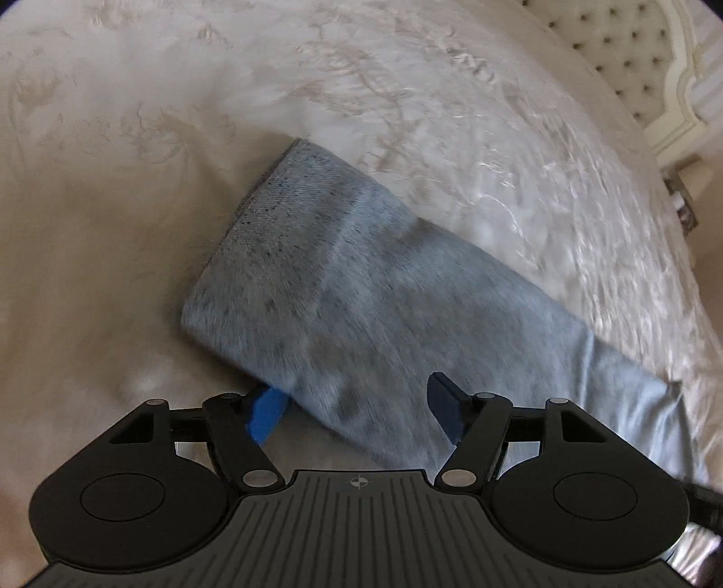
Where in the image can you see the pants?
(343,289)

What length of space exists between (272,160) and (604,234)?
0.438 metres

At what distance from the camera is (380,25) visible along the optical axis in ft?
1.057

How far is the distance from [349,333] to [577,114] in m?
0.818

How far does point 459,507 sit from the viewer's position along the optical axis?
0.053 metres

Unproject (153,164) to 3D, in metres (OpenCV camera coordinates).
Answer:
(-0.119, -0.079, 0.154)

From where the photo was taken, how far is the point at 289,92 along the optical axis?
208 millimetres

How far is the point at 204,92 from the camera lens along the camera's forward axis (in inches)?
6.92

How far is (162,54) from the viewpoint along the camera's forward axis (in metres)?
0.164

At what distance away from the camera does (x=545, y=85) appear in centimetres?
55.1

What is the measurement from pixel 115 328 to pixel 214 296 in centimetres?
5.1

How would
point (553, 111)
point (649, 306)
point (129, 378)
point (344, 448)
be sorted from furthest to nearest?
point (553, 111) > point (649, 306) > point (344, 448) > point (129, 378)

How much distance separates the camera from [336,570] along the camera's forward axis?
0.129 ft

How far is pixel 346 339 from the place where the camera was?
156 millimetres

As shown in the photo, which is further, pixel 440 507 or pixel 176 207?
pixel 176 207

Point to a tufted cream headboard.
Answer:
[633,68]

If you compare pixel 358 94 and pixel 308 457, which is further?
pixel 358 94

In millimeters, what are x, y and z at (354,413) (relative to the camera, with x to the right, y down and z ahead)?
(-4, 50, 147)

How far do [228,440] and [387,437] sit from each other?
0.308 feet
